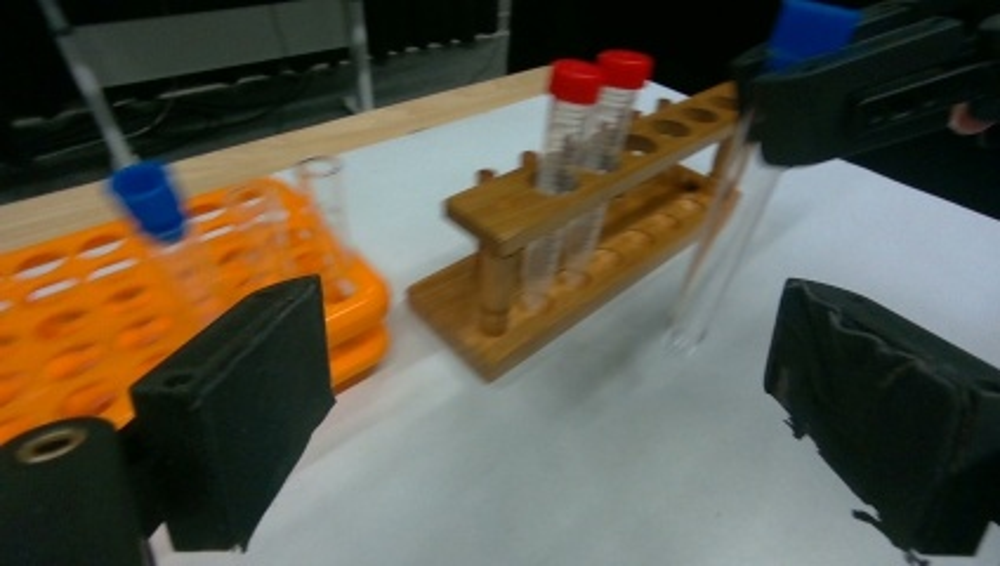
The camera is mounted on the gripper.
In a left-right mirrored copy of the photo, which side of the blue cap located at (x=145, y=189) is the red cap located at (x=574, y=83) on, left or right? Answer: left
If the blue cap located at (x=145, y=189) were pulled directly toward the red cap located at (x=574, y=83), would it move to the left or right in the image? Answer: right
